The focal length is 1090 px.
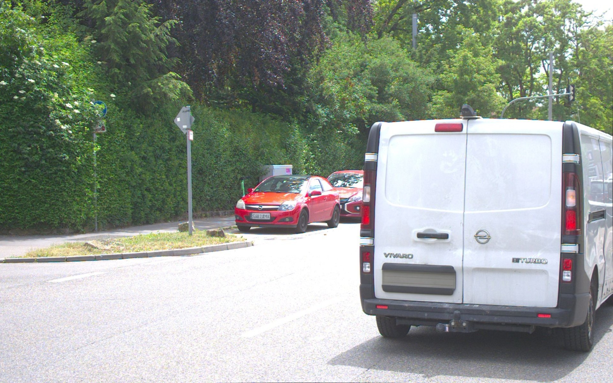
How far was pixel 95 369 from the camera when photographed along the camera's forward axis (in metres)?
8.28

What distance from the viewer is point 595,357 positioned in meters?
9.03

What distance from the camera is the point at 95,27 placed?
32775mm

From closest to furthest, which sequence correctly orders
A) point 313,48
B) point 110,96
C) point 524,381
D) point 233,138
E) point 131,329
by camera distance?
1. point 524,381
2. point 131,329
3. point 110,96
4. point 233,138
5. point 313,48

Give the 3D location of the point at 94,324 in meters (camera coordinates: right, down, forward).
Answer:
(-2.09, 1.36, 10.91)

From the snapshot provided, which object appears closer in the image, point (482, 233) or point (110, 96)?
point (482, 233)

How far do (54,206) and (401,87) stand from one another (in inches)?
938

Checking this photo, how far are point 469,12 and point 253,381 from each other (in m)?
56.1

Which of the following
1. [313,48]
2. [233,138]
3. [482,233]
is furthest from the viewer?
[313,48]

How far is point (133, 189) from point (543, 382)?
19730mm

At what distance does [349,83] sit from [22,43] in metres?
23.3

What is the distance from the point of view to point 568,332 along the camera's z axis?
8.36 meters

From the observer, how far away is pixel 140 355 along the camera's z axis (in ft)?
29.4

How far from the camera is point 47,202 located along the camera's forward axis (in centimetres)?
2422

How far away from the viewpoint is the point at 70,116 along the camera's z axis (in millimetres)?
24538

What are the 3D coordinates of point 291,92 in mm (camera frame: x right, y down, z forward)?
(-463, -3437, 39860)

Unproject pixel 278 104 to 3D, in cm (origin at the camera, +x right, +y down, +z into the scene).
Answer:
(-95, -303, 3991)

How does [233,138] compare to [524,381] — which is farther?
[233,138]

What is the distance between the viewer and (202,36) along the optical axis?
33.5 metres

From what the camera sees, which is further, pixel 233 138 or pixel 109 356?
pixel 233 138

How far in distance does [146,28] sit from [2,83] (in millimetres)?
4654

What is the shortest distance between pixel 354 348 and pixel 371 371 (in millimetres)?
846

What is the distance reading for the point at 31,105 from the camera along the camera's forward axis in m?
24.0
